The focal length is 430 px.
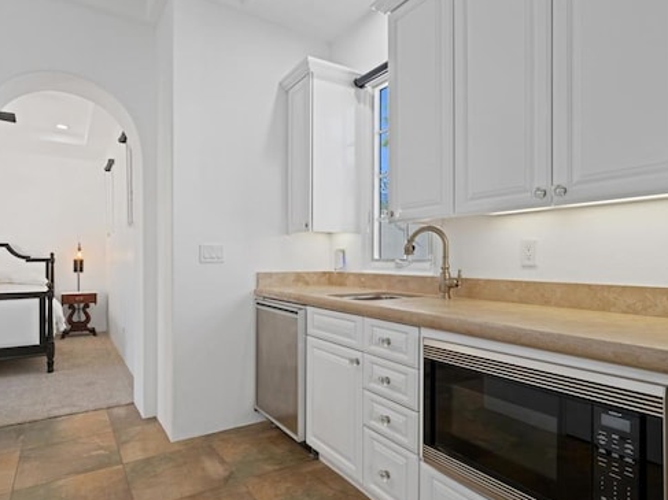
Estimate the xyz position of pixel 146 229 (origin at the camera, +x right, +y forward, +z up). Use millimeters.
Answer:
(-1350, 2970, 145)

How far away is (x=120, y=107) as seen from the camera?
2915mm

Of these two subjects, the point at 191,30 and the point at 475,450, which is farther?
the point at 191,30

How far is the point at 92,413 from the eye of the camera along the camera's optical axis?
9.72 feet

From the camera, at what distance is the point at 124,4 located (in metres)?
2.85

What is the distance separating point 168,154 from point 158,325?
3.87ft

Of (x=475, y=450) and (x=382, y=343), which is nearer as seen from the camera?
(x=475, y=450)

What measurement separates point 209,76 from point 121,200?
248 centimetres

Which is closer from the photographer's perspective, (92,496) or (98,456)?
(92,496)

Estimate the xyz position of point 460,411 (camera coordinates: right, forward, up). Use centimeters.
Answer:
(44, 153, -58)

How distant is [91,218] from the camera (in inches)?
263

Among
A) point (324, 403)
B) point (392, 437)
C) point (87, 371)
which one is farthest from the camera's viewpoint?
point (87, 371)

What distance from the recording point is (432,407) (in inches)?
63.6

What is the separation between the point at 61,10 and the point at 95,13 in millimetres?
204

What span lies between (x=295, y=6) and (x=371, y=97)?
0.77 meters

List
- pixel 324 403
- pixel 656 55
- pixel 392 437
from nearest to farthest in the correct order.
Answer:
pixel 656 55
pixel 392 437
pixel 324 403

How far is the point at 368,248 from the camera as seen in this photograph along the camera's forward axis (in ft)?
9.70

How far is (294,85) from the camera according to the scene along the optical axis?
2938 millimetres

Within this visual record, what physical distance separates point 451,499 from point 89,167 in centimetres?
719

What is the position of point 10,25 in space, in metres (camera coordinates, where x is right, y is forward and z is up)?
(-1.98, 2.51, 1.37)

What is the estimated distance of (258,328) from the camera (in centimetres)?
283

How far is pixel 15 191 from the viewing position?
20.1ft

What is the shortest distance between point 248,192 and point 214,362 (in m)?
1.16
